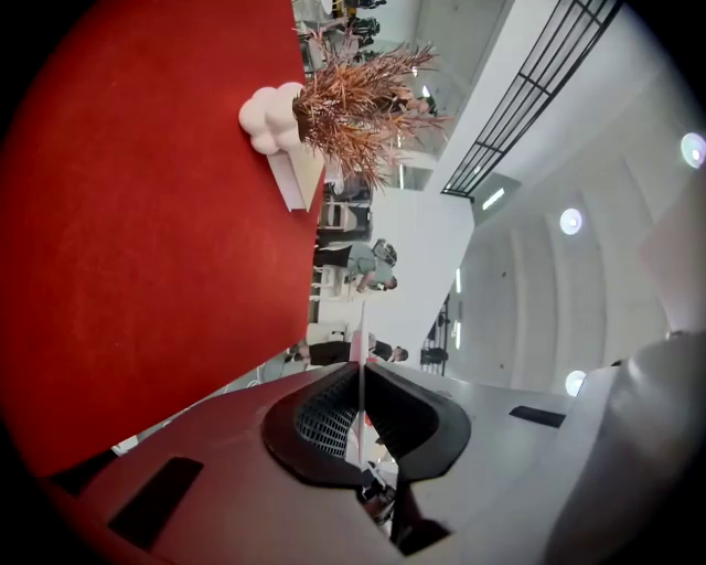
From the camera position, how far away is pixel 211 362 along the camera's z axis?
15.8cm

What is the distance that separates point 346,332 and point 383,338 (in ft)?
2.484

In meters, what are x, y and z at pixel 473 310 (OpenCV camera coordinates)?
(3.780, 0.953, 4.718)

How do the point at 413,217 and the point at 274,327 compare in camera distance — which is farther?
the point at 413,217

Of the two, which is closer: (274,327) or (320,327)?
(274,327)

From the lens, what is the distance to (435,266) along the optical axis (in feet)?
10.983

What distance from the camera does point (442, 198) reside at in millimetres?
3616

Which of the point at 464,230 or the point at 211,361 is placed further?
the point at 464,230

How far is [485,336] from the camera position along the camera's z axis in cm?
434.4

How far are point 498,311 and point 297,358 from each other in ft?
18.097

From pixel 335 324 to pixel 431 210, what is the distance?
329.2cm

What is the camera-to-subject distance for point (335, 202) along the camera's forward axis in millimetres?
2158

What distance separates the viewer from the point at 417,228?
342.0 cm

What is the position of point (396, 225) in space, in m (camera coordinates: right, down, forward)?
(0.846, -1.181, 3.397)

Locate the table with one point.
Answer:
[145,220]

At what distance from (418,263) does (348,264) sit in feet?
5.752

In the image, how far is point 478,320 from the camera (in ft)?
15.048

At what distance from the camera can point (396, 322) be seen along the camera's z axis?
10.429 feet
